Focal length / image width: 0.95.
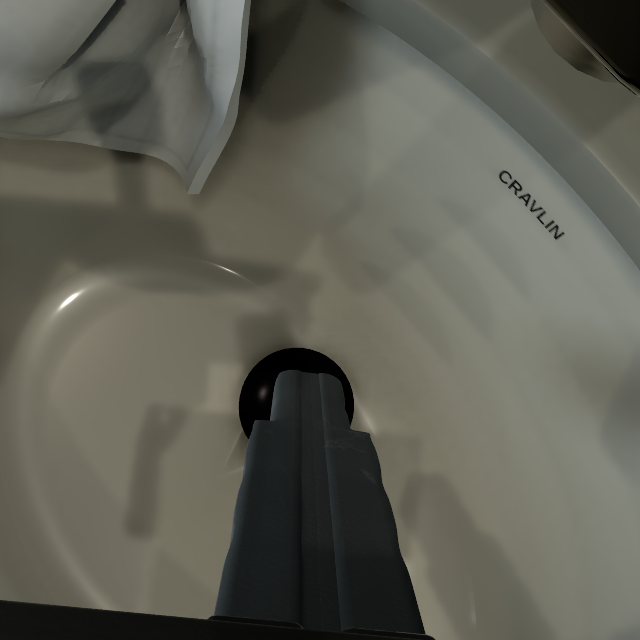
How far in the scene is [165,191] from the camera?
0.334 m

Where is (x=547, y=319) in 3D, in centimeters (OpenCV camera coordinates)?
(9.6, 0.0, 25.8)

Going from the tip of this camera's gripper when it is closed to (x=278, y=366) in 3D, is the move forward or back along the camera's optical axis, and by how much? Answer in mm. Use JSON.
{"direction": "forward", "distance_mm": 124}

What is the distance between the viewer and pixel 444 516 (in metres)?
0.331

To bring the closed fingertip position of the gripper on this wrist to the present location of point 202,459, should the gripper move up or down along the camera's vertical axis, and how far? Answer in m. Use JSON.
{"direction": "down", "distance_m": 0.047}

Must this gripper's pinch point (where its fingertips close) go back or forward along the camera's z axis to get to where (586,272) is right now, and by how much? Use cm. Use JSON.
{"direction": "forward", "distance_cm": 2.2}

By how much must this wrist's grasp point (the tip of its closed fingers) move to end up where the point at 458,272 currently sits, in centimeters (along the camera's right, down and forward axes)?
(6.9, -5.1, 7.9)

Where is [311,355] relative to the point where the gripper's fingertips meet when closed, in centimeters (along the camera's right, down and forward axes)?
(0.0, -0.9, 12.8)

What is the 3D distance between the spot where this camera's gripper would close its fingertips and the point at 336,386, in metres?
0.019

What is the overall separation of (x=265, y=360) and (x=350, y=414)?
0.054 meters

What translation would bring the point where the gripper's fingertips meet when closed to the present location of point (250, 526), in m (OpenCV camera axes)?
(-0.008, 0.009, -0.095)

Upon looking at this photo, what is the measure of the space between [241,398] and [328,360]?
0.051 m

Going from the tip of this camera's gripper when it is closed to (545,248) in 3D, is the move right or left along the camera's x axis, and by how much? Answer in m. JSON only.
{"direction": "right", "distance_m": 0.093}

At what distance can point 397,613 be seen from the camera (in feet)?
0.307

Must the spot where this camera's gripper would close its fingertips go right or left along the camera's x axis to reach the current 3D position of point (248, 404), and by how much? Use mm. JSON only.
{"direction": "left", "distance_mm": 33}

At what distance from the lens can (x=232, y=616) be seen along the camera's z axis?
0.087 metres

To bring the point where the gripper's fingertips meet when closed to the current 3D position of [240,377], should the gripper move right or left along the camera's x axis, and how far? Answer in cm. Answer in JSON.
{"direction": "left", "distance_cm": 4.0}

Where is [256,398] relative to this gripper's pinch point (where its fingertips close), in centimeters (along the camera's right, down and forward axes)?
(-2.9, 1.3, 11.9)

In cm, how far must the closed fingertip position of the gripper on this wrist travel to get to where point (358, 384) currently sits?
14.4
